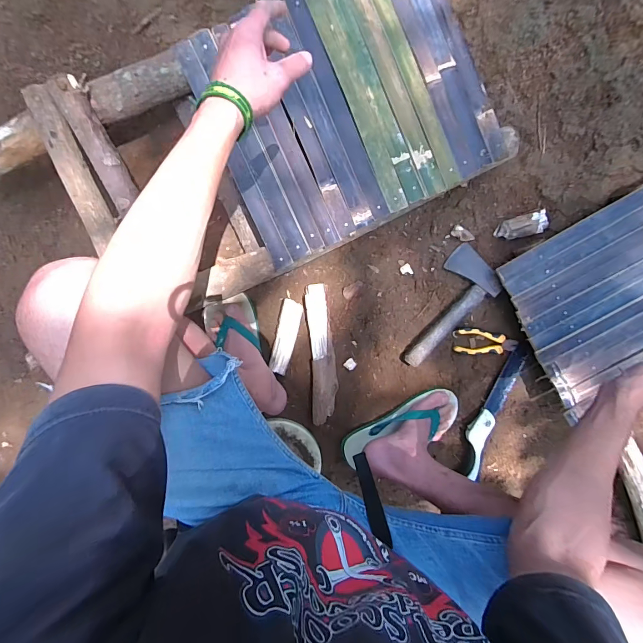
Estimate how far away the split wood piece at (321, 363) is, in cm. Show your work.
Opposite edges: (316, 283), (326, 421)
Physical size across the view: about 28.8 cm
Size in pixels = sqrt((326 - 316)^2 + (421 - 283)^2) = 138 px
Focal length: about 360 px
Depth = focal length * physical size / size in pixels = 360 * 28.8 / 138 = 75.1 cm
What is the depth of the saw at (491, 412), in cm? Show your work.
Opposite edges: (520, 342), (467, 476)
Physical size across the view: about 30.8 cm
Size in pixels = sqrt((520 - 467)^2 + (476 - 342)^2) = 144 px
Depth = focal length * physical size / size in pixels = 360 * 30.8 / 144 = 77.0 cm
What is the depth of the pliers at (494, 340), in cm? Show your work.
Opposite edges: (455, 343), (518, 345)
Physical size across the view: about 13.3 cm
Size in pixels = sqrt((518 - 455)^2 + (345 - 343)^2) = 63 px
Depth = focal length * physical size / size in pixels = 360 * 13.3 / 63 = 76.0 cm
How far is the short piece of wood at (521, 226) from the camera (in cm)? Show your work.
Opposite edges: (493, 235), (548, 218)
Physical size across the view: about 11.7 cm
Size in pixels = sqrt((548 - 493)^2 + (235 - 218)^2) = 58 px
Depth = focal length * physical size / size in pixels = 360 * 11.7 / 58 = 72.6 cm
